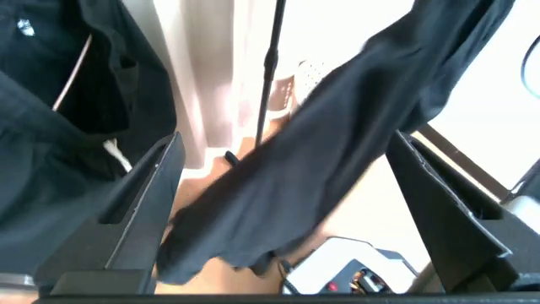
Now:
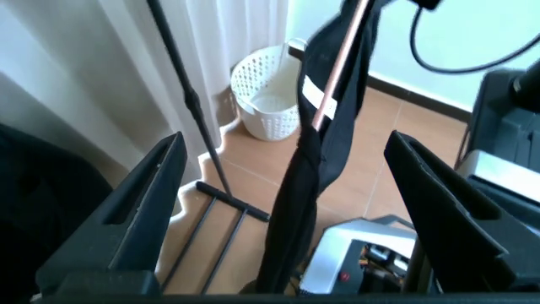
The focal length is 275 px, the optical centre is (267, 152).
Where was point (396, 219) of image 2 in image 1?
[401, 259]
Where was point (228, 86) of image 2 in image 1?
[291, 76]
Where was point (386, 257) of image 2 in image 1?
[377, 289]
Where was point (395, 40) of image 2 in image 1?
[464, 95]
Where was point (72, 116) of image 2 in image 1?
[168, 33]
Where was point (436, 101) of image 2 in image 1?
[481, 170]
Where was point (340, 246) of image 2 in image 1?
[338, 259]
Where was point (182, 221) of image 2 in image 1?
[202, 180]
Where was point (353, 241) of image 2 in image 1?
[353, 260]
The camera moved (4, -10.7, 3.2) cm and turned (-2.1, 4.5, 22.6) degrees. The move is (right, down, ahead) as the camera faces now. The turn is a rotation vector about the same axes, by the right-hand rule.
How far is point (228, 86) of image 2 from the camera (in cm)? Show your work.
In image 1: (291, 76)
Lens distortion: small
Corrected for the turn = (291, 76) rotated by (2.1, -4.5, -22.6) degrees = (237, 66)
Shift in y = 66 - 86 = -20 px
Pixels from centre = 66 - 152 = -86 px
Depth = (focal length * move down - pixels from centre * move ahead) / shift = (275 * (-10.7) - (-86) * 3.2) / (-20) = (-2942.5 - (-275.2)) / (-20) = -2667.3 / (-20) = 133.4 cm
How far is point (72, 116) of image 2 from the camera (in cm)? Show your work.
In image 1: (168, 33)
Lens distortion: small
Corrected for the turn = (168, 33) rotated by (2.1, -4.5, -22.6) degrees = (99, 71)
Shift in y = 71 - 116 = -45 px
Pixels from centre = 71 - 152 = -81 px
Depth = (focal length * move down - pixels from centre * move ahead) / shift = (275 * (-10.7) - (-81) * 3.2) / (-45) = (-2942.5 - (-259.2)) / (-45) = -2683.3 / (-45) = 59.6 cm
